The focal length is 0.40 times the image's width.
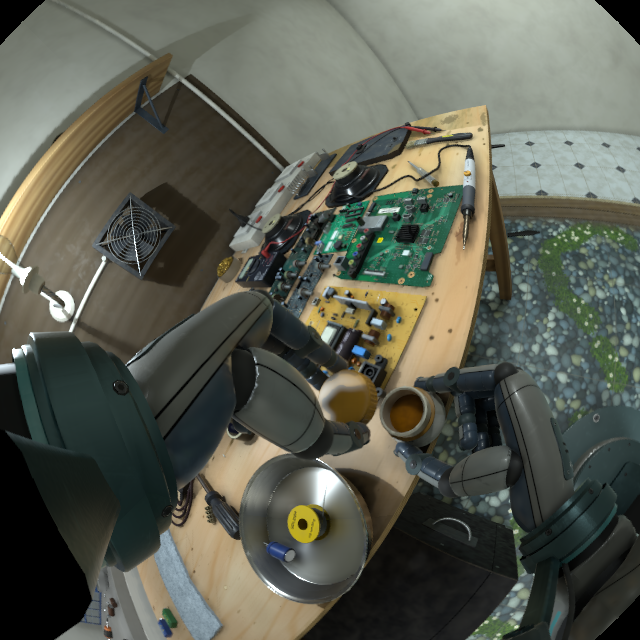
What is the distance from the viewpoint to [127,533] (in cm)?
2.5

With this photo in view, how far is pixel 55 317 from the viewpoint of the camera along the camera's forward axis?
0.39 metres

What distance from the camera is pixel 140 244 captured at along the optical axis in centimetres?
49.0

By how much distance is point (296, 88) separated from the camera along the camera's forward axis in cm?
76.9

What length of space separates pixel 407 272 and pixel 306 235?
263 mm

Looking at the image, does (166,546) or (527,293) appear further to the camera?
(527,293)

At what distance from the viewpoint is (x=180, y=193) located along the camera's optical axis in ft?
1.95

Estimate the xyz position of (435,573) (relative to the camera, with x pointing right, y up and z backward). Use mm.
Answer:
(213, -467, -264)

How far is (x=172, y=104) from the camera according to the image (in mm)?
491

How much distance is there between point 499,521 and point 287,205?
45.95 inches

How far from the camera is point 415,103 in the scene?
1.34m

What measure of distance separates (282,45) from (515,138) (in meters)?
1.60

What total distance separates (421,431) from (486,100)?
6.962 ft

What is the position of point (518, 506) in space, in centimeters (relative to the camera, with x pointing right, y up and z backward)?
(10.5, -9.8, -7.8)

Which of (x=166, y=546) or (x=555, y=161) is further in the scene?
(x=555, y=161)

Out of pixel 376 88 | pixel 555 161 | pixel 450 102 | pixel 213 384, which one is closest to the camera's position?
pixel 213 384

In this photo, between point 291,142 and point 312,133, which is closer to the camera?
point 291,142

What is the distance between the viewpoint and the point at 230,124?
63.9 cm

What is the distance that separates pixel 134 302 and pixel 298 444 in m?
0.69

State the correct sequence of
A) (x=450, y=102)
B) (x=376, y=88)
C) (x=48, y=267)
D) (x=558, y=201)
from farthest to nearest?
(x=450, y=102) > (x=376, y=88) > (x=558, y=201) > (x=48, y=267)

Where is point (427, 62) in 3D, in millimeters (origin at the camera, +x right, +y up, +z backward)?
(730, 1750, -970)

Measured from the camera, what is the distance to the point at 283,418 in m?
0.08

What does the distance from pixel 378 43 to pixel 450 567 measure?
2.47 metres
